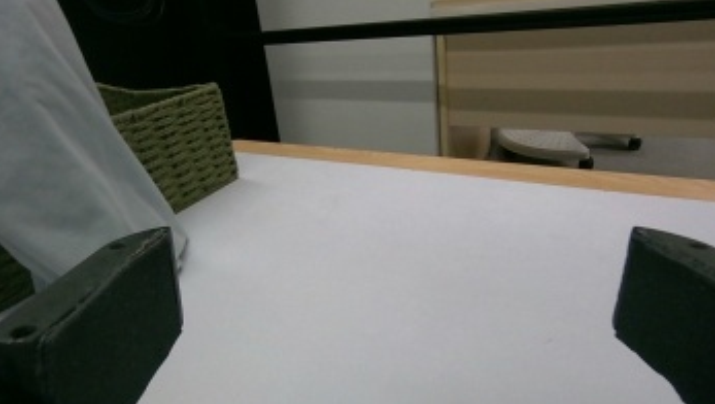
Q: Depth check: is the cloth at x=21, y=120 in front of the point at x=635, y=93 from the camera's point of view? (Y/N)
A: Y
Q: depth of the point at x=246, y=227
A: 44.3 centimeters
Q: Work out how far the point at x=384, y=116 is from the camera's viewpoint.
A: 170.2 centimeters
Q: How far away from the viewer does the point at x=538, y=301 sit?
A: 29.6 centimeters
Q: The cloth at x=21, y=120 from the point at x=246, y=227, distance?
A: 19.9 centimeters
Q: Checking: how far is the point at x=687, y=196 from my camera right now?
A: 41.0 centimeters
